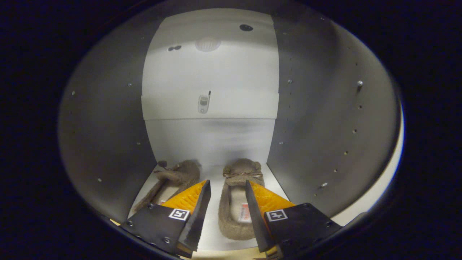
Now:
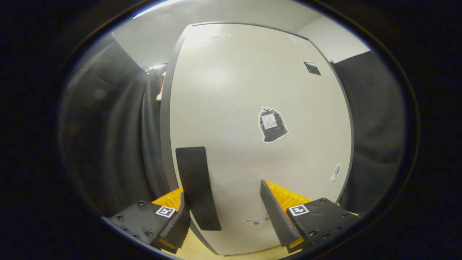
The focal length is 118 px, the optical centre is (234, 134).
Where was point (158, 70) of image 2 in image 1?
out of view
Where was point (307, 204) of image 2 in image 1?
on the gripper
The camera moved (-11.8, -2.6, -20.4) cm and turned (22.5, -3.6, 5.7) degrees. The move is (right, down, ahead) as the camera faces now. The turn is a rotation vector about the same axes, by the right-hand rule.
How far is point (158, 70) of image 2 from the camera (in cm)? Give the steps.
Match in image 1: out of view, so can't triangulate
Depth: about 66.4 cm
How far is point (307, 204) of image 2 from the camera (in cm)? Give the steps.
Match in image 1: it moves with the camera, so can't triangulate
Depth: about 6.8 cm
